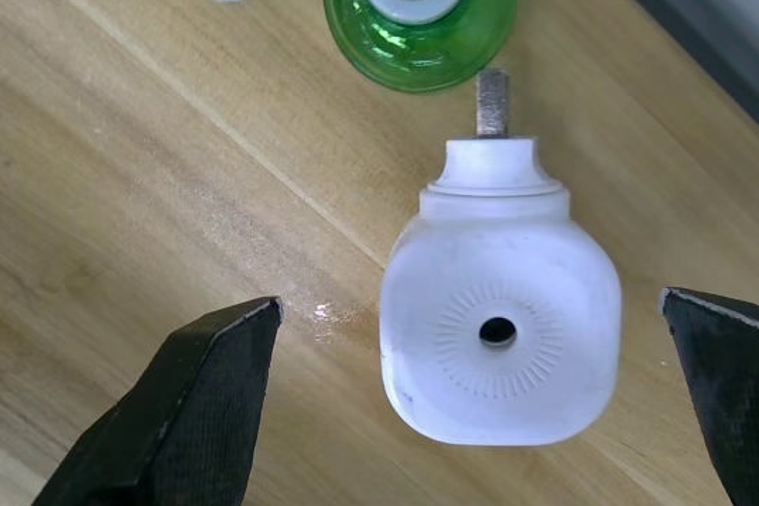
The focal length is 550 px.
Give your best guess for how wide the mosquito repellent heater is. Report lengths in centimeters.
4.3
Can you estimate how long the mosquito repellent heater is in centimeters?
7.9
